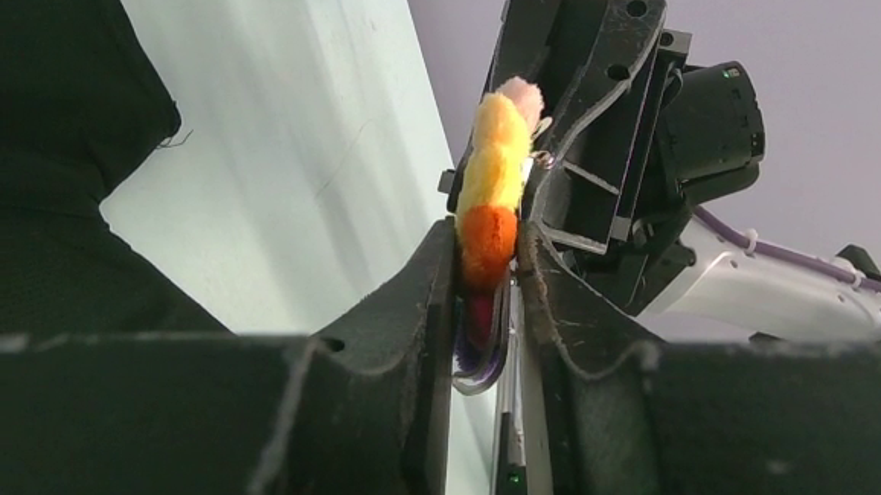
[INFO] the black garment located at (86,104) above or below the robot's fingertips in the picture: above
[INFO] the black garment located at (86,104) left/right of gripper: left
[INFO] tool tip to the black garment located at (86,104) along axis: 2 in
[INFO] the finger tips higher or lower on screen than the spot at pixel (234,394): higher
